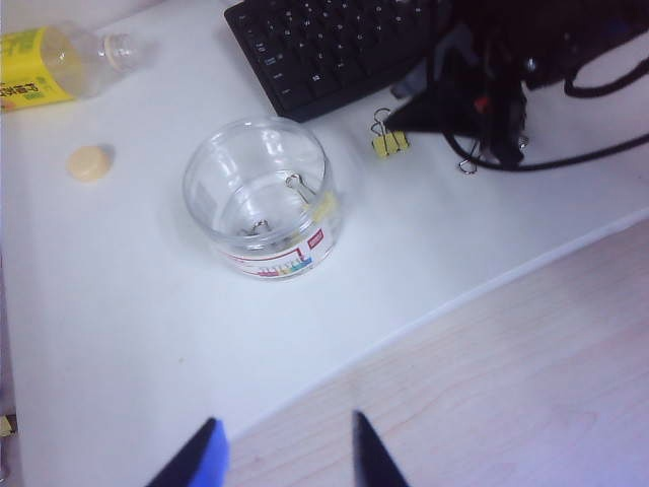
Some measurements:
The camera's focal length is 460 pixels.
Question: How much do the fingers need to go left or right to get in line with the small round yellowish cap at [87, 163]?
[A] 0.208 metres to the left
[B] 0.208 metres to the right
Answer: [A] 0.208 metres to the left

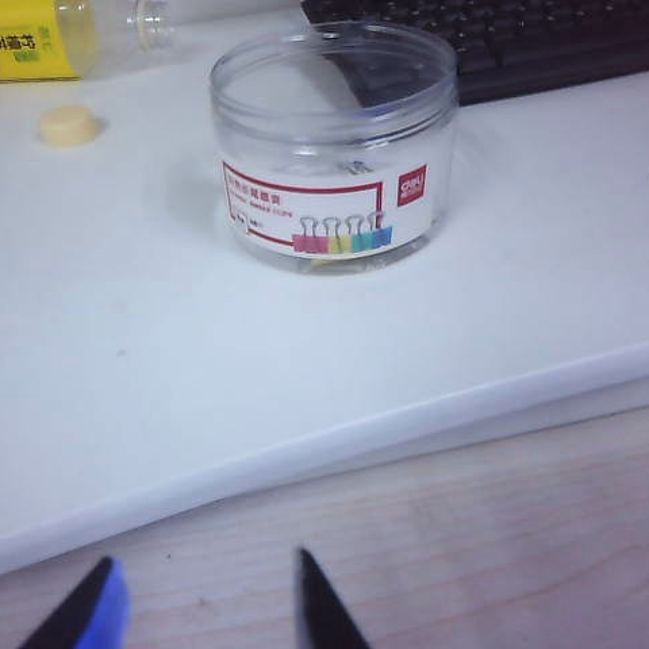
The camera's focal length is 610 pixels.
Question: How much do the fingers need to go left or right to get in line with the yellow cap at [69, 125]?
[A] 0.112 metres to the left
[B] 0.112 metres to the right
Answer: [A] 0.112 metres to the left

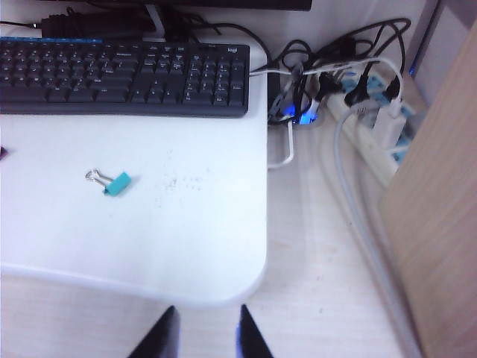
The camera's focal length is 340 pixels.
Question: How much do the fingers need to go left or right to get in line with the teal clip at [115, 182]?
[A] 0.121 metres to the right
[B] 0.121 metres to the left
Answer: [B] 0.121 metres to the left

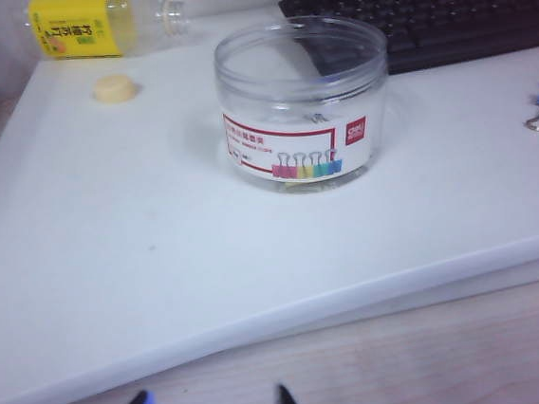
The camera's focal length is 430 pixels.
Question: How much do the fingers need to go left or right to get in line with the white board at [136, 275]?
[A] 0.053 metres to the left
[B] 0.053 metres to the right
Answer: [A] 0.053 metres to the left

